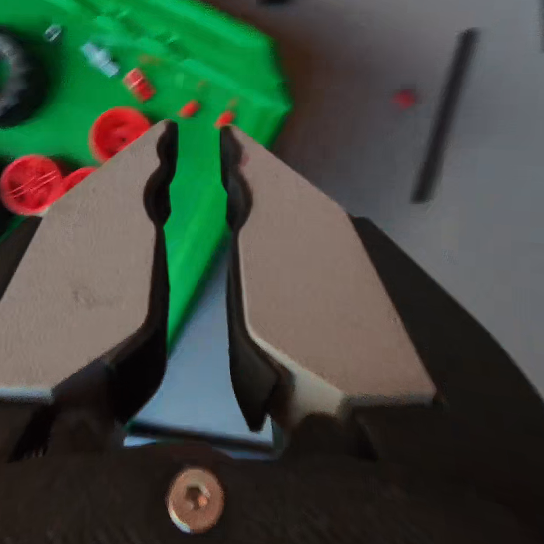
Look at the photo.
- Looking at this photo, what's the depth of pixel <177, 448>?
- 22.4 cm
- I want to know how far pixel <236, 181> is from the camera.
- 10.4 cm
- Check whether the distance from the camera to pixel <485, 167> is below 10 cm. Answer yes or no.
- no
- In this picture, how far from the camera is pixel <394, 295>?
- 8.5 cm
